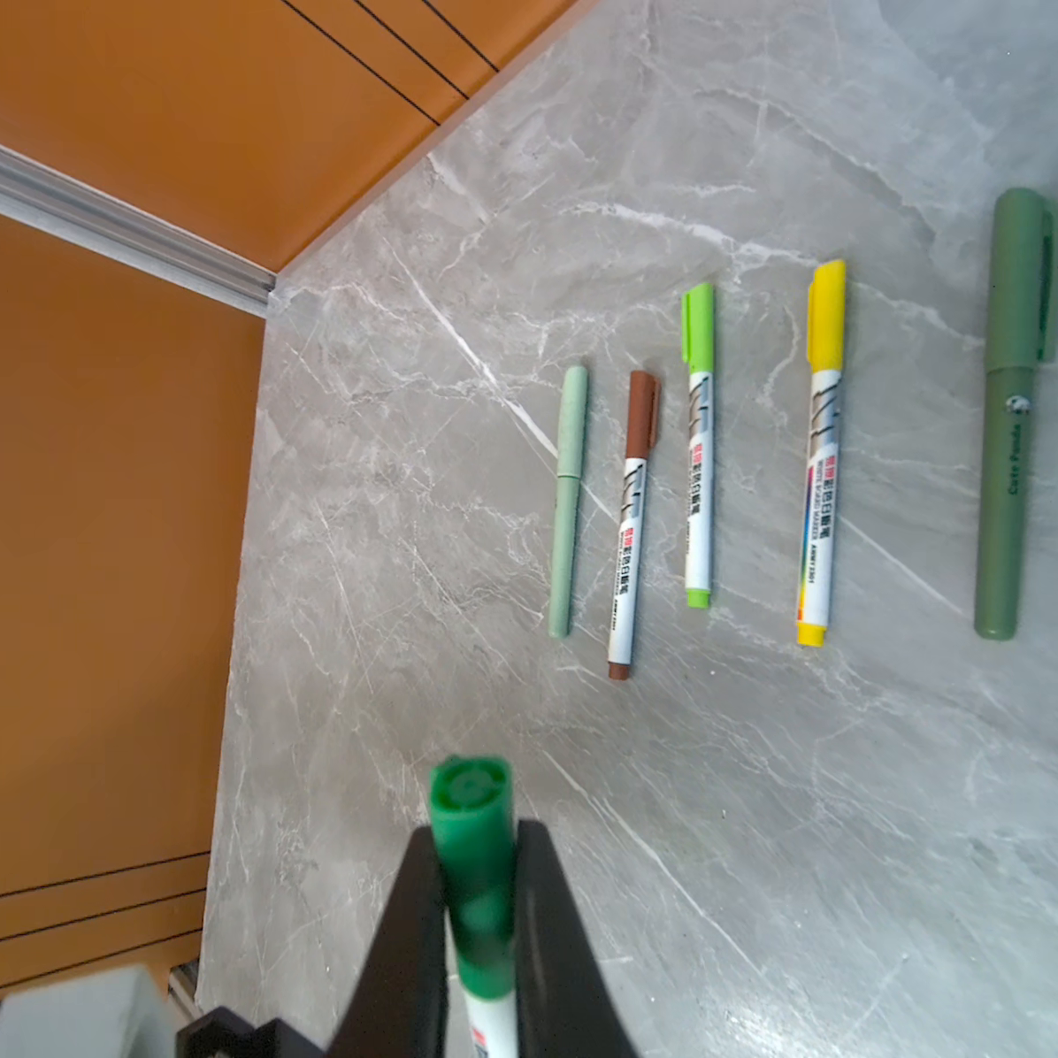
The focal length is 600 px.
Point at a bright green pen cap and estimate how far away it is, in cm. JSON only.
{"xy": [469, 798], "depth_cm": 8.6}
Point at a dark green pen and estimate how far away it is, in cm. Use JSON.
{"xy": [1029, 218], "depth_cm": 19.4}
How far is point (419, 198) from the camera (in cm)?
49.5
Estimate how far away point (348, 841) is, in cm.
43.4
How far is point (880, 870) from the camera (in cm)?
20.6
